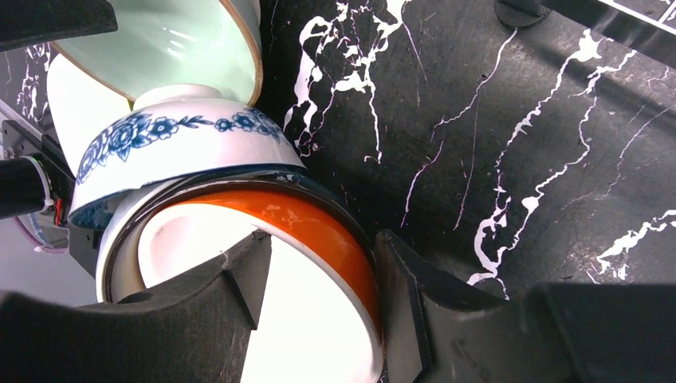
* **the surface at (351, 207) range from camera:** 0.213 m.
* **closer one (the surface at (277, 97), the surface at (647, 162)):** The surface at (647, 162).
* **closer to camera (the surface at (630, 33) vs the surface at (43, 287)):** The surface at (630, 33).
* **the surface at (184, 255) observed depth:** 0.150 m.
* **3D dist the surface at (647, 162) to the surface at (630, 33):** 0.052 m.
